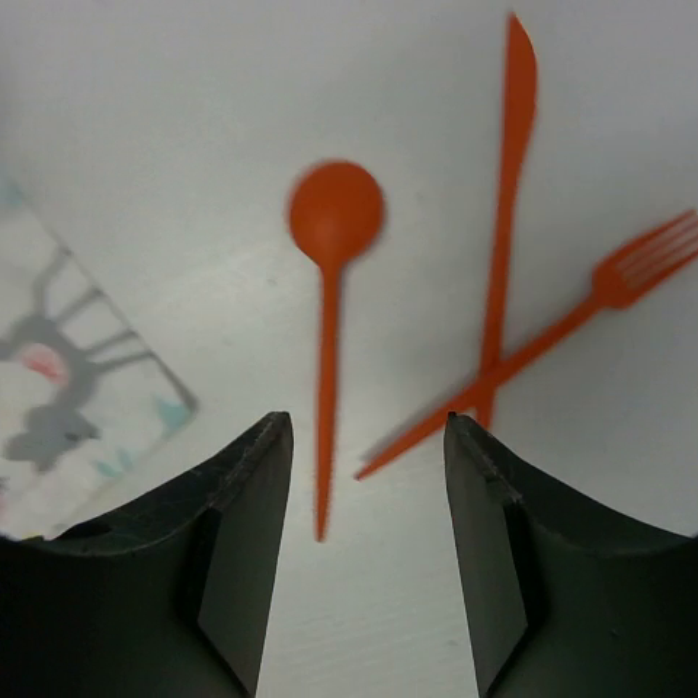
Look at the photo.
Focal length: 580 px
Range to the orange spoon seen at [330, 322]? In cm, please. 25.5 centimetres.
Determine the left-right offset of the orange spoon seen at [330, 322] from the fingertips. In cm, please. Left by 1.6 centimetres.
